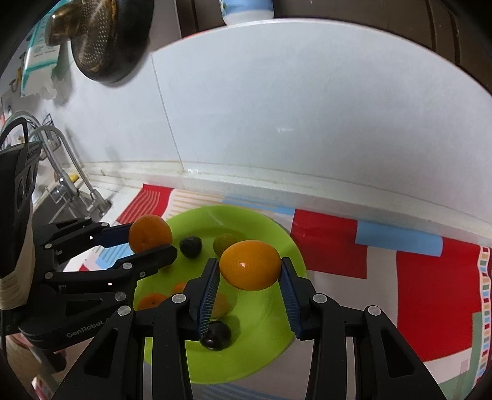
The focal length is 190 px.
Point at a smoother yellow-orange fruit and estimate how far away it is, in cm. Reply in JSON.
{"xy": [251, 265], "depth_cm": 10.1}
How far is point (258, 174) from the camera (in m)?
0.252
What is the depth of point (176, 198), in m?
0.296
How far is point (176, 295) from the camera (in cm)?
7.6
